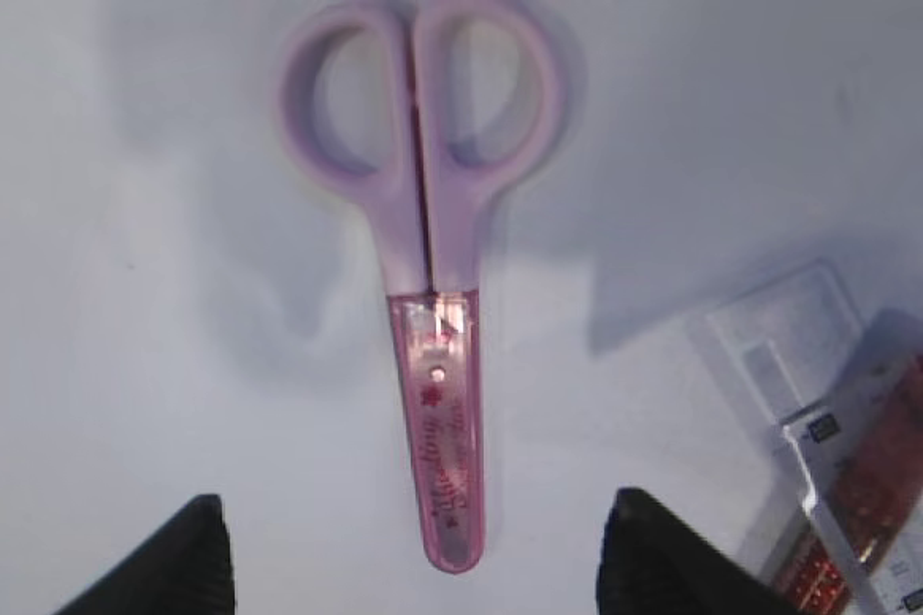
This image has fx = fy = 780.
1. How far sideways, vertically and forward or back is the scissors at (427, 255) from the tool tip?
0.2 inches to the right, then 1.0 inches up, then 1.9 inches forward
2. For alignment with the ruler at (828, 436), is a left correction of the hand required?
no
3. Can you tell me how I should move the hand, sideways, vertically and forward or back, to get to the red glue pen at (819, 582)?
3.4 inches to the right, then 1.6 inches down, then 1.1 inches forward
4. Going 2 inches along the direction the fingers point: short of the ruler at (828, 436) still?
no
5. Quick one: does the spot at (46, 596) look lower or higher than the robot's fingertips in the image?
lower
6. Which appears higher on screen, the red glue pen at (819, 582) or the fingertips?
the fingertips
